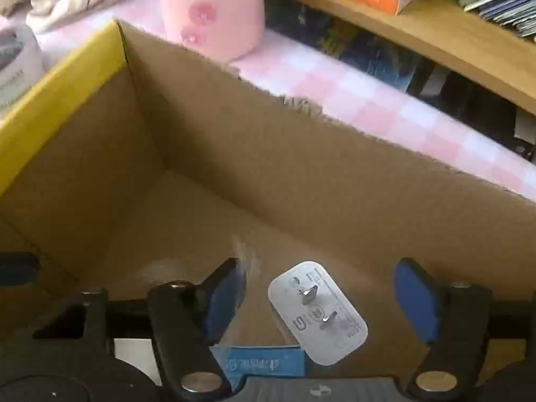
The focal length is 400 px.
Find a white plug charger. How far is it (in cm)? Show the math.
Location: (318, 312)
Opposite edges: (290, 332), (344, 294)
Span in pixels = √((344 − 290)² + (332 − 294)²) = 66 px
True span ≈ 3.6 cm
Distance from the camera = focal length × true span / span in pixels = 400 × 3.6 / 66 = 21.8 cm
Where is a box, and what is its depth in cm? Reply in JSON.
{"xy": [251, 157], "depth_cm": 18.1}
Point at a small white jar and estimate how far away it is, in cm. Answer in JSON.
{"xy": [3, 69], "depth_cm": 24.4}
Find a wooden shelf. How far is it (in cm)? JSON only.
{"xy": [492, 51], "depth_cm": 28.3}
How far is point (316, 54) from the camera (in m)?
0.321
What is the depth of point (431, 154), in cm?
27.3
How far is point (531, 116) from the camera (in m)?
0.387
